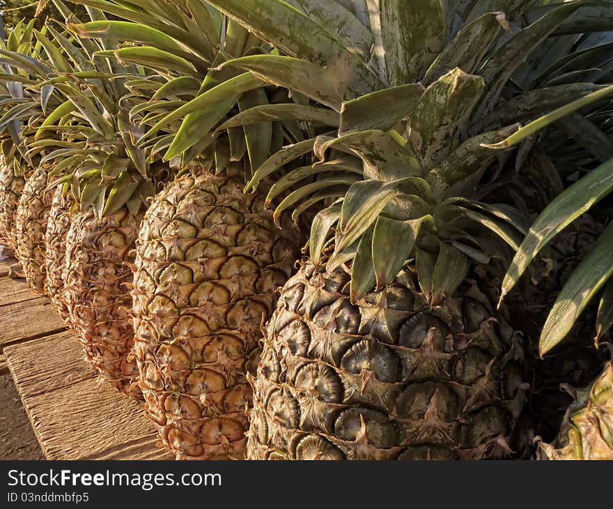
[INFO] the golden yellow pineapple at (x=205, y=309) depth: 510 millimeters
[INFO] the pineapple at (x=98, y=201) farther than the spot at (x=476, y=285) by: 194 millimeters
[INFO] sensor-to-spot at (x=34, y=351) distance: 714 millimeters
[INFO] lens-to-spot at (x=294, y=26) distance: 378 millimeters
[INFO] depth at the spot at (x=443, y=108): 380 millimeters
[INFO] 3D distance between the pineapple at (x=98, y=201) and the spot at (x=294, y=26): 300 millimeters
